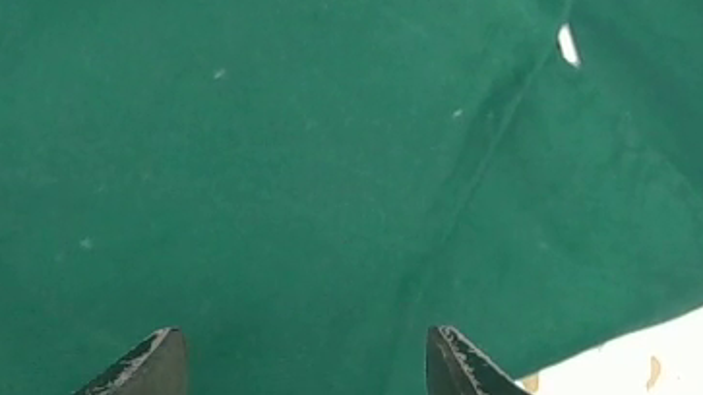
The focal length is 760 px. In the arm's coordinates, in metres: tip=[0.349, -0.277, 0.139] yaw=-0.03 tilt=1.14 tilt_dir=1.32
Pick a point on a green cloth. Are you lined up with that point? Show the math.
Green cloth: at (202, 16)
Spot straight below the gripper: (166, 368)
Gap right in the image ≈ -0.002 m
Gap up in the image ≈ 0.115 m
Image right, in the arm's axes = (cos(yaw), sin(yaw)) = (cos(-0.03), sin(-0.03)) = (1.000, -0.030)
Image up, in the arm's axes = (-sin(yaw), cos(yaw)) = (0.030, 1.000)
Move = gap right * image right + gap up * image up = -0.002 * (1.000, -0.030) + 0.115 * (0.030, 1.000) = (0.001, 0.115) m
New position = tip + move = (0.349, -0.277) + (0.001, 0.115) = (0.350, -0.162) m
Distance to move = sqrt(0.001^2 + 0.115^2) = 0.115 m
Lined up (within 0.02 m)? 0.115 >= 0.02, so no
